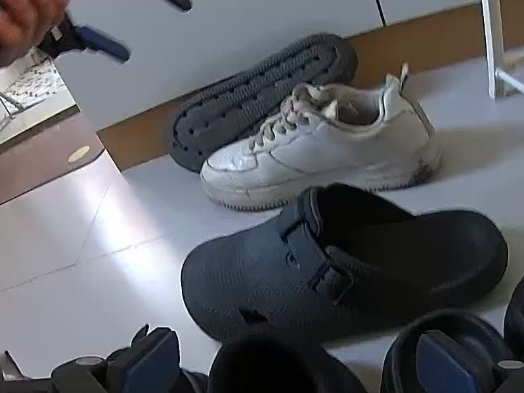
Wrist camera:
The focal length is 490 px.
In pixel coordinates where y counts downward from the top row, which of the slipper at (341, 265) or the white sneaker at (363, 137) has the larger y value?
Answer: The slipper.
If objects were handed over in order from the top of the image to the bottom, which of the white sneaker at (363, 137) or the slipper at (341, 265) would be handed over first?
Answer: The white sneaker.
